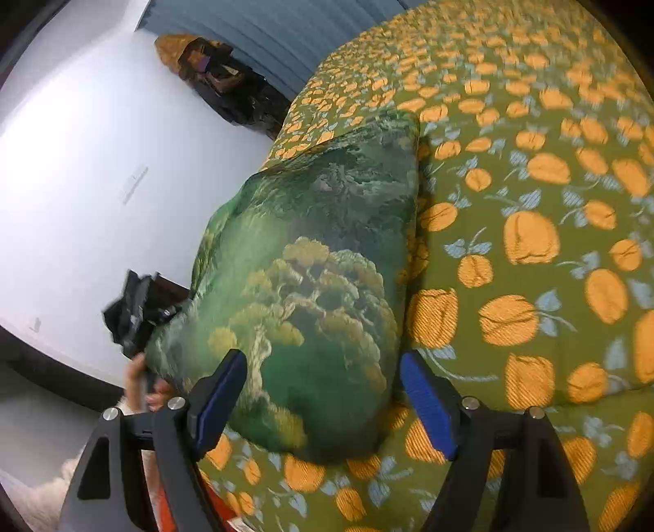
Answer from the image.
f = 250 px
pixel (535, 292) depth from viewpoint: 12.3 cm
camera depth of pixel (281, 110): 189.2 cm
pixel (292, 471) depth estimate: 18.5 cm
range delta pixel (222, 300) minus pixel (487, 374): 6.8 cm
pixel (149, 127) depth: 132.2 cm
distance camera to pixel (402, 196): 19.3 cm
